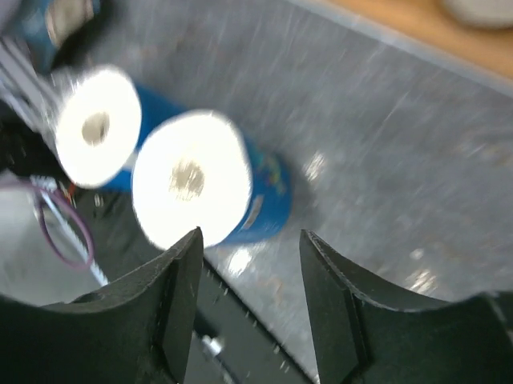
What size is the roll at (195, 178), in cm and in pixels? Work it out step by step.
Physical size ≈ 13.9 cm
Opposite edges: (132, 186), (284, 169)
Size in the image = √((284 - 132)² + (186 - 169)²) = 153 px
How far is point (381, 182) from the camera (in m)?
0.282
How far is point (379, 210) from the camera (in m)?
0.280
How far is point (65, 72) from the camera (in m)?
0.476
